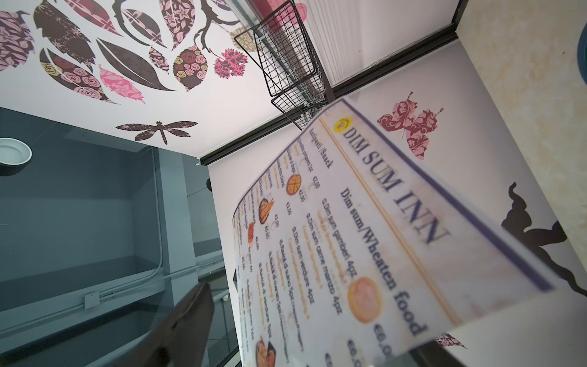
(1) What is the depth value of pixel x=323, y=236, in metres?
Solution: 0.097
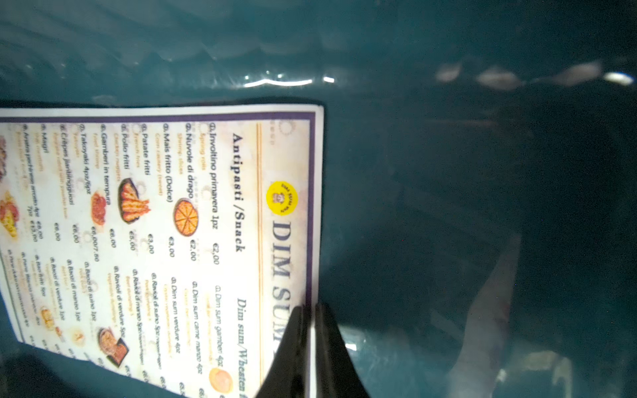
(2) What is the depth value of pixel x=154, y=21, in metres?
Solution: 0.090
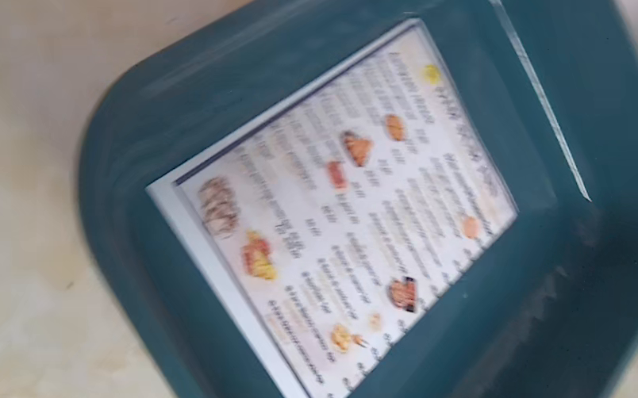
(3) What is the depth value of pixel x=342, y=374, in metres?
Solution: 0.281
